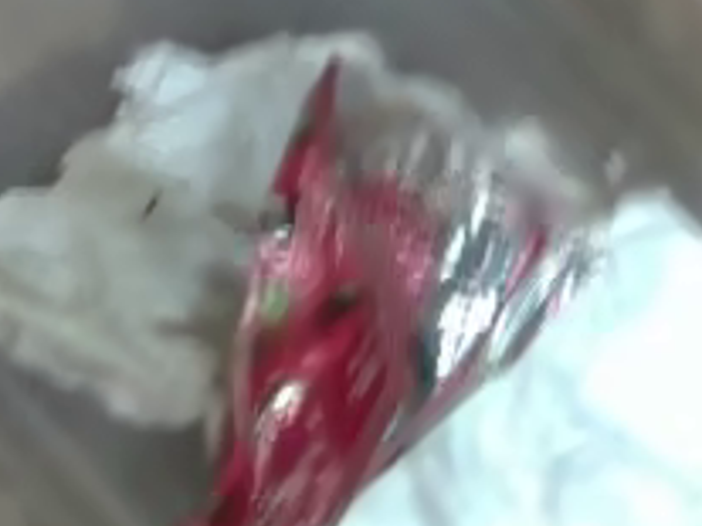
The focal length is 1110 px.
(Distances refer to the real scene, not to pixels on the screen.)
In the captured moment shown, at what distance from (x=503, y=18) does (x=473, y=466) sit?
0.404 feet

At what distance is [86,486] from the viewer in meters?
0.291

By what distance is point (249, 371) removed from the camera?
25.3cm

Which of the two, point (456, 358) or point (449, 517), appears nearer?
point (456, 358)

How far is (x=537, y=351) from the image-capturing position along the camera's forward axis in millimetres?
261

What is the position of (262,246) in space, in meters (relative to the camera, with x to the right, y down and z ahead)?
(-0.021, -0.004, 0.257)

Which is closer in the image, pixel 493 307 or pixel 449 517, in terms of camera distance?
pixel 493 307

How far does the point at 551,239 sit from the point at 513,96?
0.270ft

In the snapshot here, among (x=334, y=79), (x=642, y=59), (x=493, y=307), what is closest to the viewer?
(x=493, y=307)

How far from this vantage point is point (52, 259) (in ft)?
0.925

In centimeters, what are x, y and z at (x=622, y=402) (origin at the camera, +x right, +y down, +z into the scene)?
(6.7, 3.5, 27.9)

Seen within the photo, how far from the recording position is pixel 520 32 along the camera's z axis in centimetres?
30.2

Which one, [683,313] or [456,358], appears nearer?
[456,358]

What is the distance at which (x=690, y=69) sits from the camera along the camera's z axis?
25.9 centimetres

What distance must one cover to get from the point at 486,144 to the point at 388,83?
0.039m

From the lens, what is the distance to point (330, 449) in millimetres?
241

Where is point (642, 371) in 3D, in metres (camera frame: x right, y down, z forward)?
(0.073, 0.027, 0.281)

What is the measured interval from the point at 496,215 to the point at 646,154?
0.302ft

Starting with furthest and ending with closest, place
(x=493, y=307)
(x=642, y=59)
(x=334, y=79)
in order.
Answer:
1. (x=642, y=59)
2. (x=334, y=79)
3. (x=493, y=307)

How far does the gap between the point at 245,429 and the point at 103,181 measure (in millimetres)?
78

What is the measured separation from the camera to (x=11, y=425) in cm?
29.2

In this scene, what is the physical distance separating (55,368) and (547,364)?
124mm

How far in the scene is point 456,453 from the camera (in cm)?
25.5
